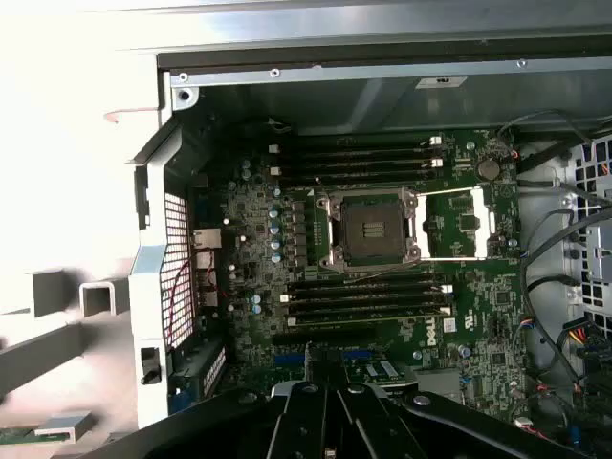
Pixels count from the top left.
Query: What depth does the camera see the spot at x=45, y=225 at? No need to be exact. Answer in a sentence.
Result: From the viewpoint of this photo, the spot at x=45, y=225 is 366 mm away.
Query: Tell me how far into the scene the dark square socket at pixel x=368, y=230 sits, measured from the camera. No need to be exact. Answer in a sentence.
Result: The camera's distance to the dark square socket at pixel x=368, y=230 comes out to 358 mm.
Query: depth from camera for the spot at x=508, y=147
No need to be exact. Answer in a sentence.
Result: The spot at x=508, y=147 appears at a camera distance of 363 mm.
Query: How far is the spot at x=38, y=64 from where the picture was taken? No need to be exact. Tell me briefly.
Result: The depth at the spot at x=38, y=64 is 367 mm.
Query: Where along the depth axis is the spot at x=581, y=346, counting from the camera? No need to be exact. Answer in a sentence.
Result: The spot at x=581, y=346 has a depth from the camera of 330 mm.
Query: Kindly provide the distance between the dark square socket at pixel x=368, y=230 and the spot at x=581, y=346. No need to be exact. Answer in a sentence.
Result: distance from the dark square socket at pixel x=368, y=230 to the spot at x=581, y=346 is roughly 212 mm
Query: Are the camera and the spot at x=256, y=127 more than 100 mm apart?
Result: yes
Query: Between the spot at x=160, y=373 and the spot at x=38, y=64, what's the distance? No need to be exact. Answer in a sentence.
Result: In the real scene, the spot at x=160, y=373 and the spot at x=38, y=64 are separated by 344 mm, point to point.
